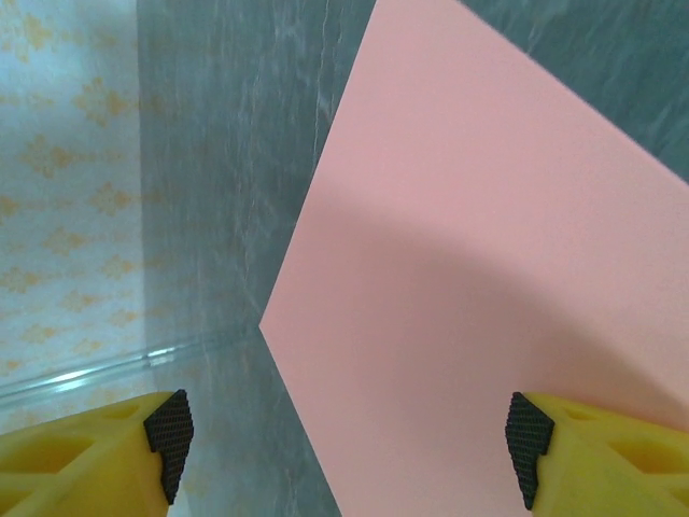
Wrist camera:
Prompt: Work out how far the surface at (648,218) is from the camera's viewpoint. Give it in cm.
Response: ~7.3 centimeters

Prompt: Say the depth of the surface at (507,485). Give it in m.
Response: ~0.109 meters

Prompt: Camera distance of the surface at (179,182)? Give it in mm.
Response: ~360 millimeters

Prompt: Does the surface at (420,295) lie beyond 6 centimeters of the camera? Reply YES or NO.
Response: YES

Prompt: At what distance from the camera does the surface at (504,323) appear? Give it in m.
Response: ~0.102 meters

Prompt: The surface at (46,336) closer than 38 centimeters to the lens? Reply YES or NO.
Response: NO

